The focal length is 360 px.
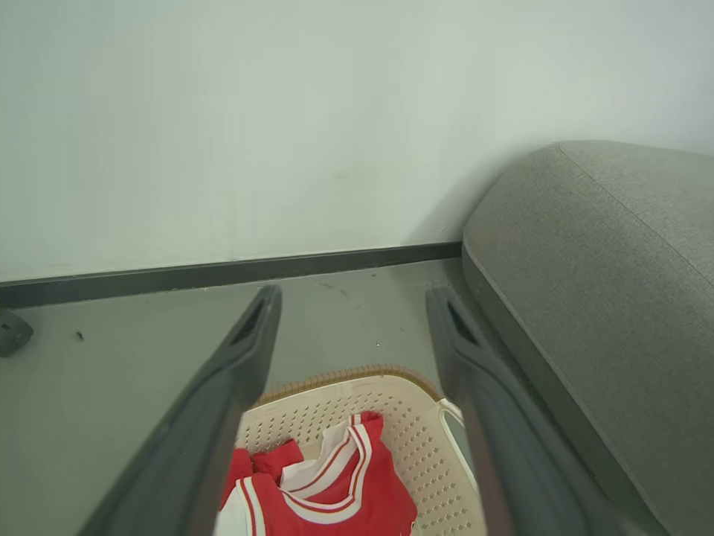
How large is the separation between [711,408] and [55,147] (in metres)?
0.72

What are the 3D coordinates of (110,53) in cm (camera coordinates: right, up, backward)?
(-21.5, 18.8, -30.9)

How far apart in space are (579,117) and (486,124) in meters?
0.19

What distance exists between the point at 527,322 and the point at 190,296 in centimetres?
51.6

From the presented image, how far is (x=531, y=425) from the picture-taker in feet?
0.22

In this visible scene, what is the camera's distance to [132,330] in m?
0.48

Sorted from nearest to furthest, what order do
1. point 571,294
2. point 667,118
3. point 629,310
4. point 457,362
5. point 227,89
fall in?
point 457,362 → point 227,89 → point 629,310 → point 571,294 → point 667,118

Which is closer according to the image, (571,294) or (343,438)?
(343,438)

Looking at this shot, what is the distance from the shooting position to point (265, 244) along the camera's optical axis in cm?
55.5

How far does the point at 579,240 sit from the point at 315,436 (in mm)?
427

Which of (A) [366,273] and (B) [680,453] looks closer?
(B) [680,453]

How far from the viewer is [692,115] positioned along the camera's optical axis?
0.68 metres

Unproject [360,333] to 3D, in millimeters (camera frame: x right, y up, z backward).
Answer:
(8, -111, -591)

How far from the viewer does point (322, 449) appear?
421 mm

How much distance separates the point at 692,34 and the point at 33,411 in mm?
1039

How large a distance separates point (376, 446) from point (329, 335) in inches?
7.62

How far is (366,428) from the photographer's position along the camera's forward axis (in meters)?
0.42

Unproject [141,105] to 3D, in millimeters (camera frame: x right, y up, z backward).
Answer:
(-209, 159, -349)

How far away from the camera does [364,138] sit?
1.557ft

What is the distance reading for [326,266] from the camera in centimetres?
64.0

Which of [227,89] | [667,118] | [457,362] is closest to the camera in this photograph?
[457,362]

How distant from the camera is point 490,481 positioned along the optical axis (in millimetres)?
65

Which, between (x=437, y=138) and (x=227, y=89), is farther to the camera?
(x=437, y=138)
